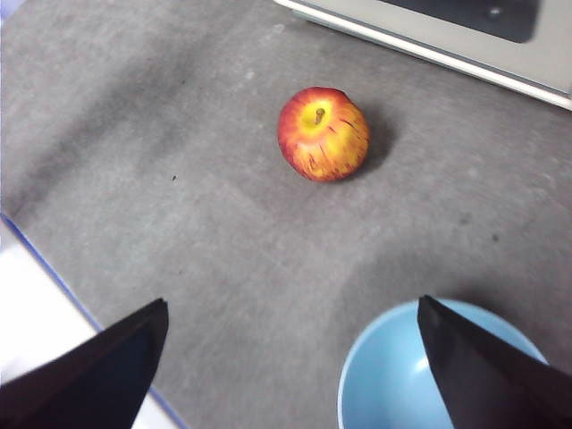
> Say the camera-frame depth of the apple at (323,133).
about 12.1 in
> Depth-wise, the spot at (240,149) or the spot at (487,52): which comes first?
the spot at (487,52)
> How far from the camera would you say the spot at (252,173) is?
about 15.4 in
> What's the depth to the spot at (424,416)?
about 10.5 in
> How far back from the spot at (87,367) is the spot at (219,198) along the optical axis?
about 12.2 in
